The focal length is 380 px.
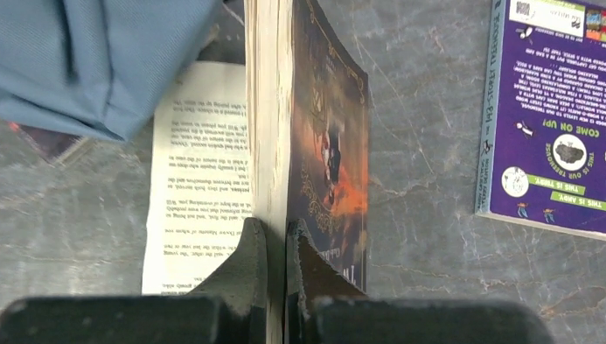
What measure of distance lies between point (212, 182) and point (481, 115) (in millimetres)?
228

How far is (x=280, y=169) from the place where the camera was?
0.141 metres

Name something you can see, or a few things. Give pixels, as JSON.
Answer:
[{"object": "dark book", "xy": [326, 138]}]

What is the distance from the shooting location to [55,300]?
0.108 ft

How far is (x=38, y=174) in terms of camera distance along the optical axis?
0.819 ft

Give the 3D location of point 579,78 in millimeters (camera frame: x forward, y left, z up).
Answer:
(324, -228, 77)

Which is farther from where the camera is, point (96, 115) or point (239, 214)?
point (239, 214)

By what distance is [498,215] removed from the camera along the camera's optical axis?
0.295 m

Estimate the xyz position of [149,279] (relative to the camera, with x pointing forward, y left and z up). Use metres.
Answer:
(0.252, 0.106, -0.074)

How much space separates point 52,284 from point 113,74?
0.144 meters

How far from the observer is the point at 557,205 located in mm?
300

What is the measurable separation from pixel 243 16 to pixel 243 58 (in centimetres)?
3.5

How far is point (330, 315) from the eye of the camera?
0.034m

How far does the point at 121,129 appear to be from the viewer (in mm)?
231

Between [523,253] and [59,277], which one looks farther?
[523,253]

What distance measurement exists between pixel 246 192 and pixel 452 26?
22.8 centimetres

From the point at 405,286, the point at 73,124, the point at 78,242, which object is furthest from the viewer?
the point at 405,286

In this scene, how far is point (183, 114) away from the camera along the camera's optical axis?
0.906 feet
